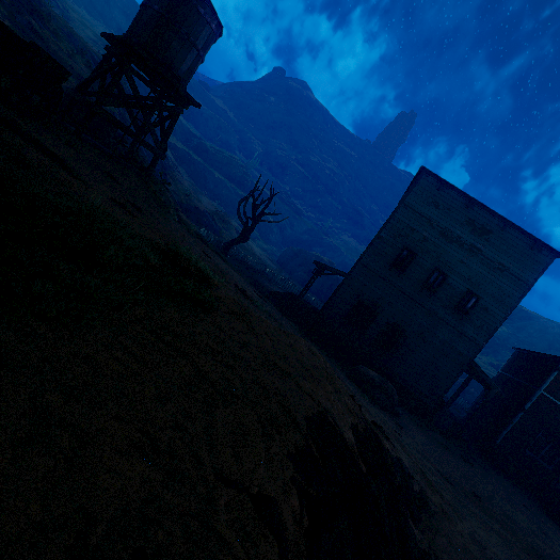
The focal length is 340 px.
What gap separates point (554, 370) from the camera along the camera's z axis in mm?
18509

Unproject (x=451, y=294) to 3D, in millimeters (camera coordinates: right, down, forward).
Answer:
(9259, 812, 18255)

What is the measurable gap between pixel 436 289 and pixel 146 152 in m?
25.2

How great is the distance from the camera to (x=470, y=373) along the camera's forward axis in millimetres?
20690

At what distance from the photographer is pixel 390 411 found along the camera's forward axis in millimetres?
15295

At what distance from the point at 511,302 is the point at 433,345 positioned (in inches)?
178

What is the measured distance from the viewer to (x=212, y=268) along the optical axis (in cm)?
1038

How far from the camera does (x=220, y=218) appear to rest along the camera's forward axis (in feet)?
125

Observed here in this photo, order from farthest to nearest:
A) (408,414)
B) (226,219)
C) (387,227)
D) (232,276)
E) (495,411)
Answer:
(226,219), (495,411), (387,227), (408,414), (232,276)

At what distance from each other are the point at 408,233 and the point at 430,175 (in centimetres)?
330

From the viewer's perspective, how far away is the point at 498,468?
61.8 ft

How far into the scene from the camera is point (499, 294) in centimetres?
1779

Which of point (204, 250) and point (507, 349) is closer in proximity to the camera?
point (204, 250)

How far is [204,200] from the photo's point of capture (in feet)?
141

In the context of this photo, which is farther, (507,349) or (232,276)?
(507,349)

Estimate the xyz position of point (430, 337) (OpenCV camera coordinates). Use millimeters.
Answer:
(8190, 3146, 18405)

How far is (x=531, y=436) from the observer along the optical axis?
18.4 metres

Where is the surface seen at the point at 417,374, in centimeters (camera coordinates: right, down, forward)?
(755, 522, 1851)

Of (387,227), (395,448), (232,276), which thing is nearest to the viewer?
(395,448)

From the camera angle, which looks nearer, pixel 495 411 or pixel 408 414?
pixel 408 414

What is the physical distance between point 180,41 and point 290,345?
12.3 meters

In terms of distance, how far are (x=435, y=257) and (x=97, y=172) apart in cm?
1624

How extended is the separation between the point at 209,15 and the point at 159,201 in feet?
21.8
